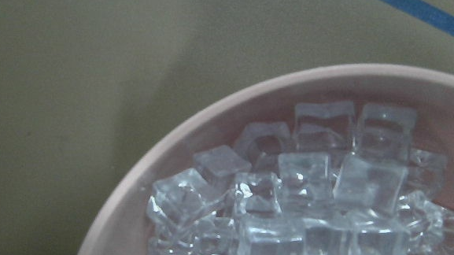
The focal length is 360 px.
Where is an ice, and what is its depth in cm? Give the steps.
Location: (219, 164)
Edge pixels: (205, 179), (233, 151)
Size in pixels = √((233 − 205)² + (179 − 151)²) = 40 px
Real size ≈ 1.9 cm
Depth = focal length × real size / size in pixels = 360 × 1.9 / 40 = 17.1 cm
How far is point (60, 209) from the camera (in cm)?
21.8
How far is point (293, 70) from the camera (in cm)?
21.0
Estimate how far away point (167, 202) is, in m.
0.16
